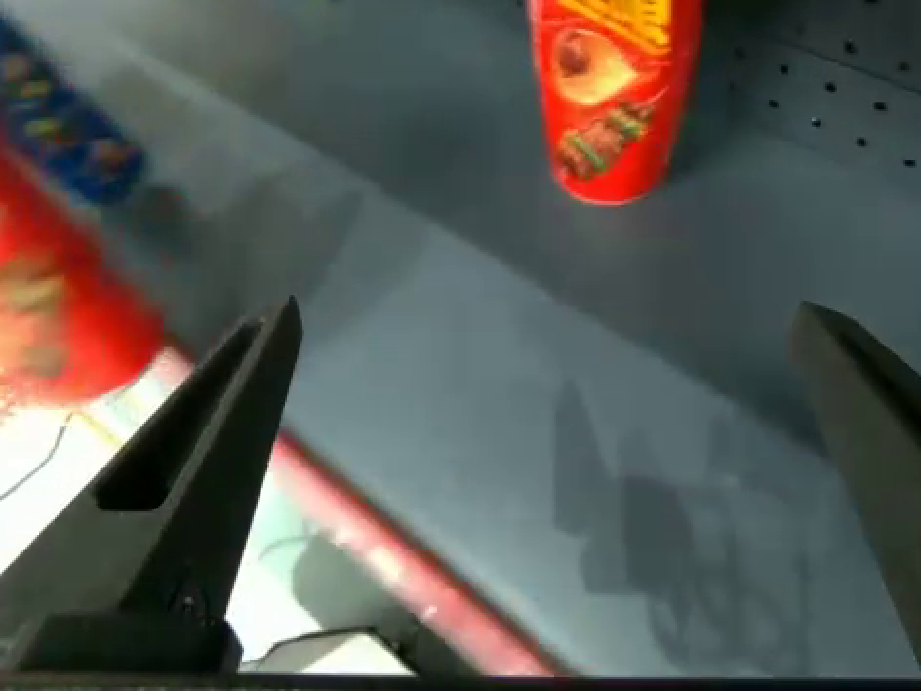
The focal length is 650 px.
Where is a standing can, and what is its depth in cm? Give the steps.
Position in the image: (615, 86)
Edge pixels: (541, 96), (687, 96)
Apparent size = 687 − 541 = 146 px
Physical size ≈ 6.7 cm
Depth = focal length × physical size / apparent size = 650 × 6.7 / 146 = 29.8 cm
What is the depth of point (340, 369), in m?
0.341
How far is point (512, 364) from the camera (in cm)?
33.2
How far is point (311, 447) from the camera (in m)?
0.324
